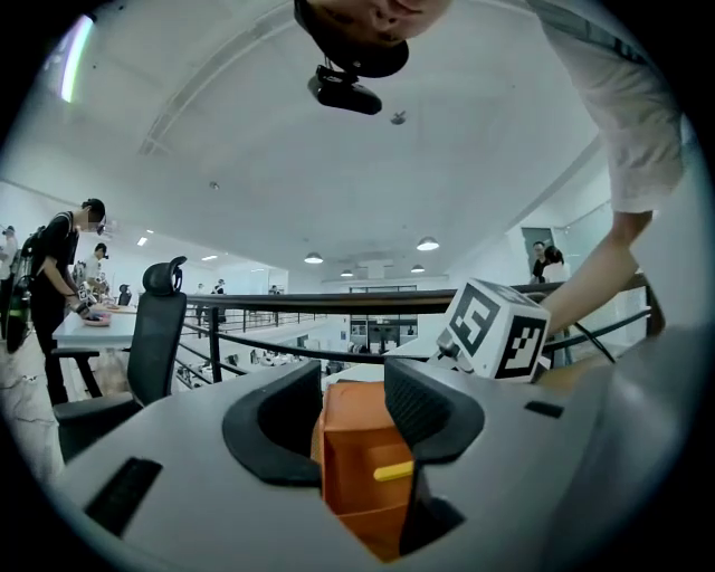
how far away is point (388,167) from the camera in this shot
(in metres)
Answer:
2.417 m
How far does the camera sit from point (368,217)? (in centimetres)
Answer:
372.9 cm
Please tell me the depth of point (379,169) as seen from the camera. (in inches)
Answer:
97.4 in
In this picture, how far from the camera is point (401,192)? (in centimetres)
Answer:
297.8 cm
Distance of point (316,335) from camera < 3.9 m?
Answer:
no
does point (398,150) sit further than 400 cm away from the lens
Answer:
no
